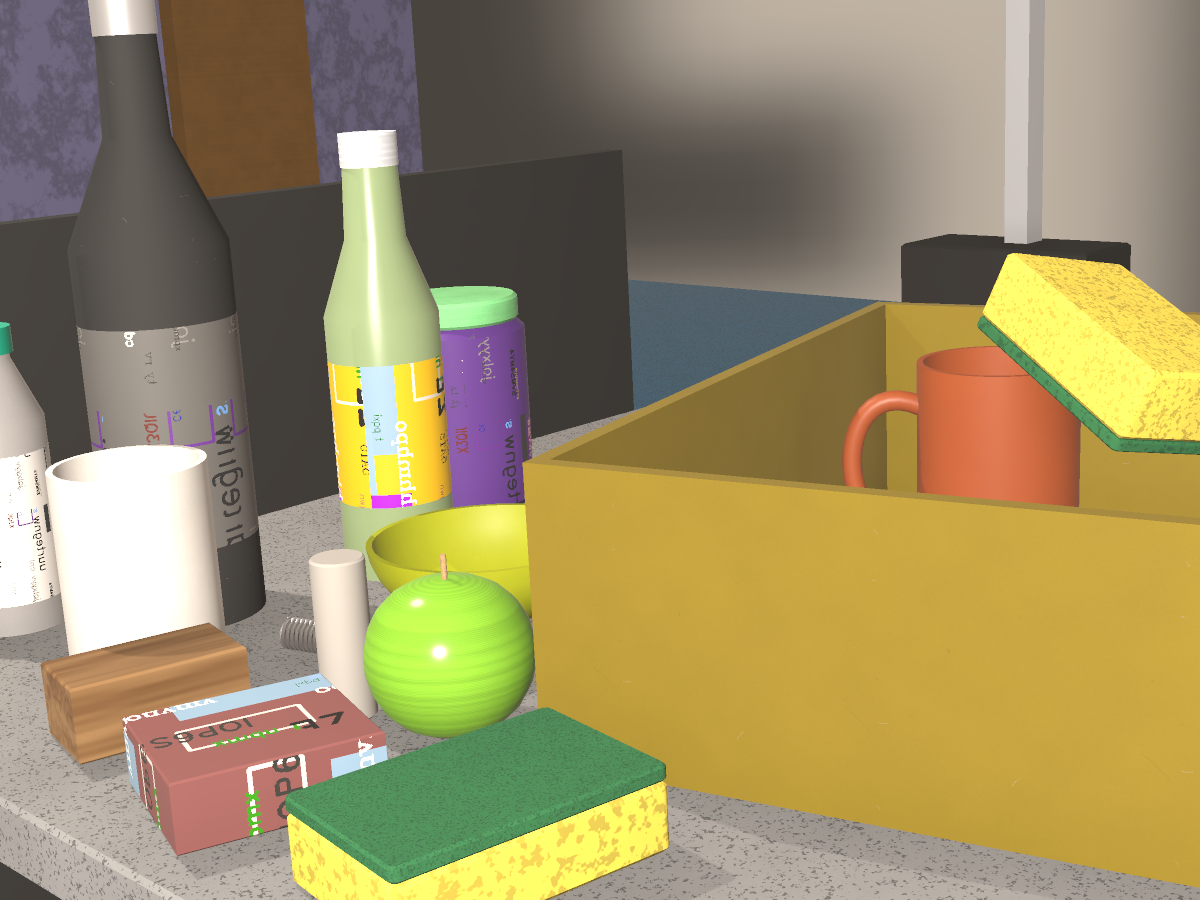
Question: Work out how far the box near 244,757 is from the camera's viewpoint. A rough figure will do.
Answer: The estimated depth of the box near 244,757 from the camera is 60 cm.

Question: depth check: the block near 136,684 vs the bottle near 161,297, which is farther
Answer: Of the two, the block near 136,684 and the bottle near 161,297, the farther is the bottle.

Question: How far back from the lens is the surface at 361,387? A rough figure will do.
Answer: From the lens, the surface at 361,387 is about 86 cm away.

Question: Work out how far the surface at 529,704 is from the camera's viewpoint. A rough figure will do.
Answer: From where the picture was taken, the surface at 529,704 is about 71 cm away.

Question: Are the camera and the surface at 827,330 more than 40 cm apart?
Answer: yes

Question: Judging from the image, how far is the bottle near 161,297 from the block near 136,684? A rough figure will do.
Answer: From the bottle near 161,297 to the block near 136,684 it is 20 cm.

Question: When you look at this picture and think about how far things are from the camera, which would you say is nearer, the surface at 156,634 or the surface at 526,428?
Answer: Between the surface at 156,634 and the surface at 526,428, the one closer to the camera is the surface at 156,634.

Question: i need the depth for the surface at 1075,361
A rough figure will do.
Answer: The scene depth at the surface at 1075,361 is 74 cm.

